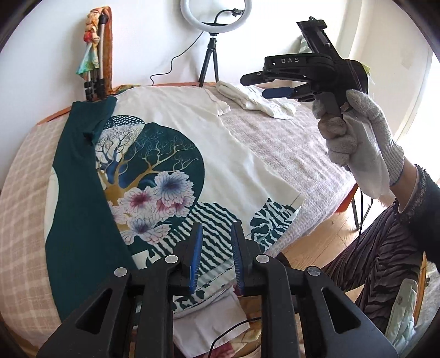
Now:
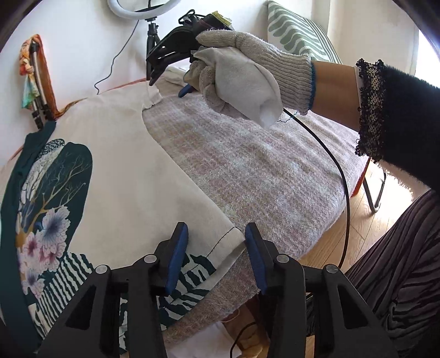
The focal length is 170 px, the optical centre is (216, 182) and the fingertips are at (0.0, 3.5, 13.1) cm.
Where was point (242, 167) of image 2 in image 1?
[292, 169]
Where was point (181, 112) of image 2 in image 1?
[247, 126]
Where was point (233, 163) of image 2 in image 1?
[288, 166]
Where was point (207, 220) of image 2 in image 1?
[288, 190]
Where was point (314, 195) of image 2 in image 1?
[326, 190]
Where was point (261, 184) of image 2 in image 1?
[303, 180]
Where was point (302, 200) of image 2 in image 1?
[321, 191]
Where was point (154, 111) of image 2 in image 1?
[226, 119]
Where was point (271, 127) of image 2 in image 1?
[303, 149]
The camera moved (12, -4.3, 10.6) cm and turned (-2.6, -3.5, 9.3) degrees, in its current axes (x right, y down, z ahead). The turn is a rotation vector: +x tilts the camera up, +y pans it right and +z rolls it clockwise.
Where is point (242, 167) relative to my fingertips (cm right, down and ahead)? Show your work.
Match in image 1: (292, 169)
Lens distortion: too large to triangulate
Depth ~ 16.2 cm
Right of the camera = (x - centre x) * depth / focal length = (242 - 216) * 16.2 / 170 = 2.5 cm
Down from the camera = (y - centre y) * depth / focal length = (167 - 182) * 16.2 / 170 = -1.4 cm
Offset = (right, down, depth) - fingertips = (2.5, -1.4, 16.2) - (0.0, 3.5, 13.1) = (2.5, -4.9, 3.1) cm
If I closed now, would that point be between the fingertips? no
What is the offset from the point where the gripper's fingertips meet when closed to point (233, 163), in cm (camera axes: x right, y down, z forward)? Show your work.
Match in image 1: (288, 166)
Lens distortion: too large to triangulate
Depth ~ 16.5 cm
Right of the camera = (x - centre x) * depth / focal length = (233 - 216) * 16.5 / 170 = 1.6 cm
Down from the camera = (y - centre y) * depth / focal length = (163 - 182) * 16.5 / 170 = -1.8 cm
Offset = (right, down, depth) - fingertips = (1.6, -1.8, 16.5) - (0.0, 3.5, 13.1) = (1.6, -5.3, 3.4) cm
If I closed now, would that point be between the fingertips? no
